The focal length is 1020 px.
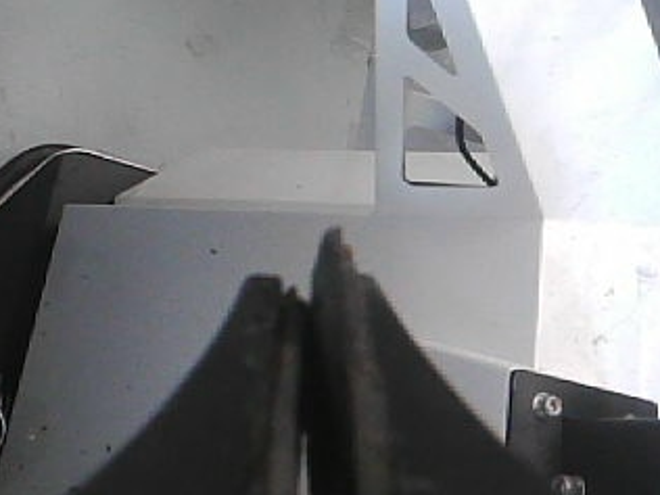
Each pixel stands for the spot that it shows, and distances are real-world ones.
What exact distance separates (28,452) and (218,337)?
2.536ft

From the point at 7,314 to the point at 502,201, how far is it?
546 mm

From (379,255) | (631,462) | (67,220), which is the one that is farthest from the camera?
(67,220)

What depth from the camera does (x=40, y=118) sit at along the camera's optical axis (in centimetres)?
110.8

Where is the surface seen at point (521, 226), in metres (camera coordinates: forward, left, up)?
(0.535, -0.099, 0.011)

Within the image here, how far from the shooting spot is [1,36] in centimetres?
109.4

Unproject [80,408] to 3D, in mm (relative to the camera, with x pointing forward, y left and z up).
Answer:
(795, 188, -120)

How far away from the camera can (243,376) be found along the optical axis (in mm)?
102

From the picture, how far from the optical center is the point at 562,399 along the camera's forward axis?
1.221ft

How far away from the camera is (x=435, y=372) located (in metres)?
0.101

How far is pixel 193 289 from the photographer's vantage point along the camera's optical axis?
72.7cm

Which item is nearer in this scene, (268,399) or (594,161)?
(268,399)

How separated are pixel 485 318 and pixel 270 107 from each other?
2.546ft

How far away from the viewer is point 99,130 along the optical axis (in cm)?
114.2

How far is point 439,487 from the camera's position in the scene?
0.257 feet

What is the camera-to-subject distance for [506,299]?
532 millimetres

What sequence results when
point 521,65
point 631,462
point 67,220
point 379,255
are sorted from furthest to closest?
point 67,220
point 379,255
point 521,65
point 631,462

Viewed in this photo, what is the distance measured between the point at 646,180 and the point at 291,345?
0.454 m

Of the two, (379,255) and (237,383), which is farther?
(379,255)

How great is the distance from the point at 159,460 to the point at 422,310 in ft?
1.613

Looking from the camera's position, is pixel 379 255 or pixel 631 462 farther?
pixel 379 255

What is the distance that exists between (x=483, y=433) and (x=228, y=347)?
0.031 m

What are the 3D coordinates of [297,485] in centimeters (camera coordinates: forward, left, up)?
(9.7, 0.3, -2.2)
